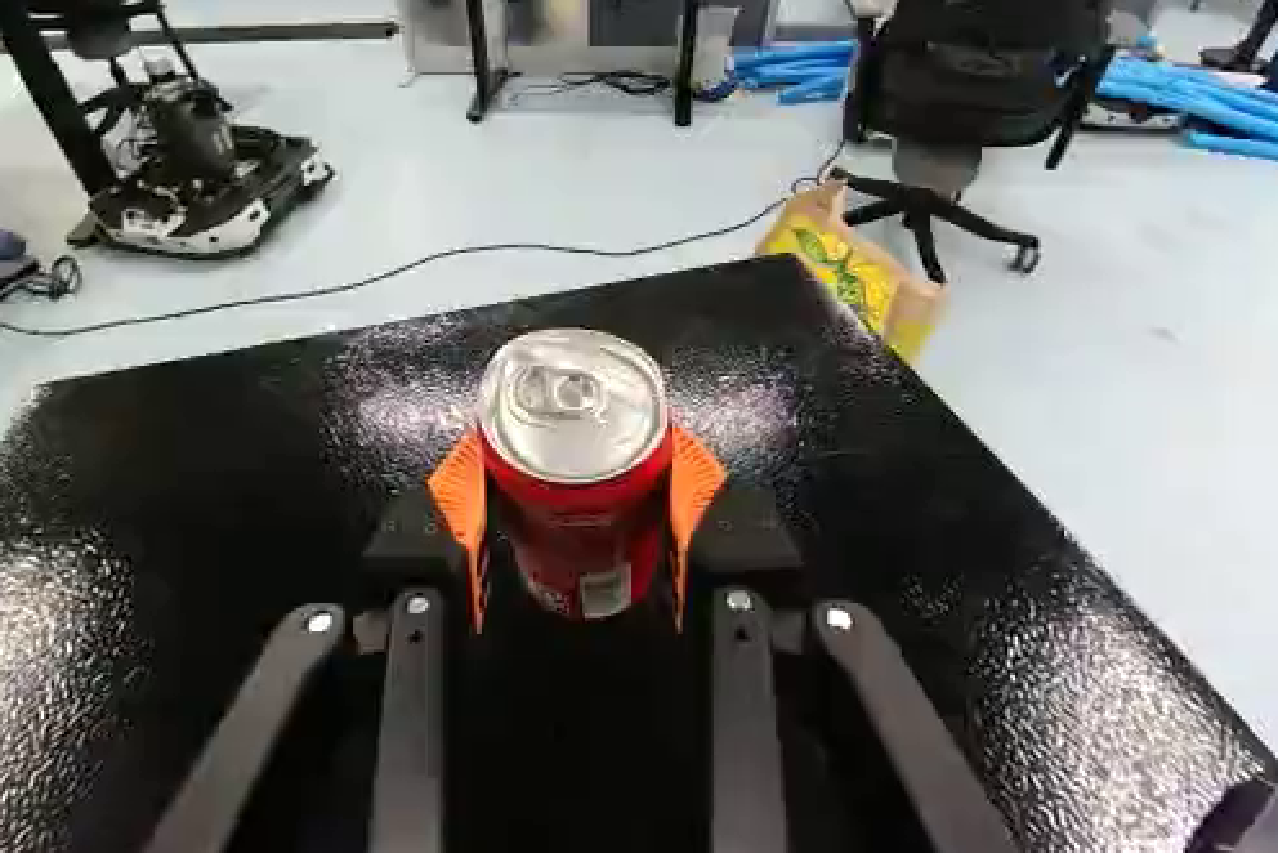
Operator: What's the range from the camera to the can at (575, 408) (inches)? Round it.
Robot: 7 inches
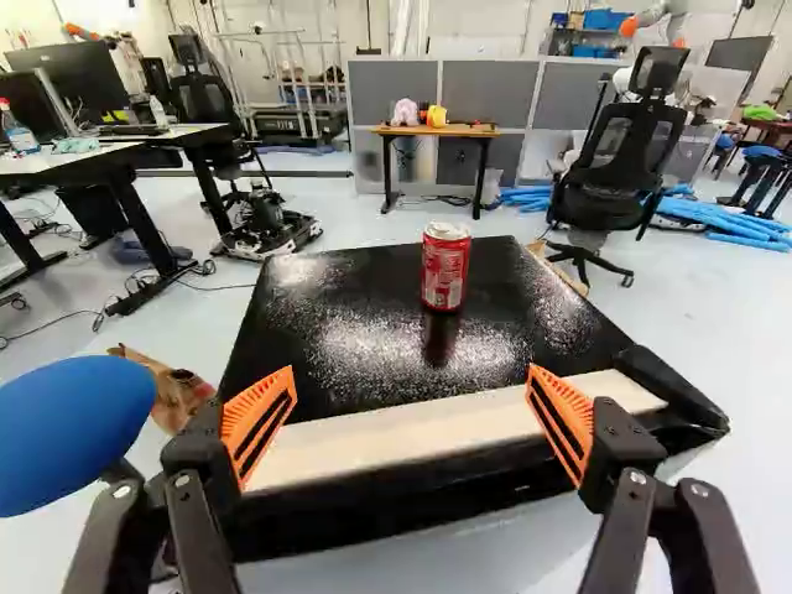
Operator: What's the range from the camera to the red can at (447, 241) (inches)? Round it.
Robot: 13 inches
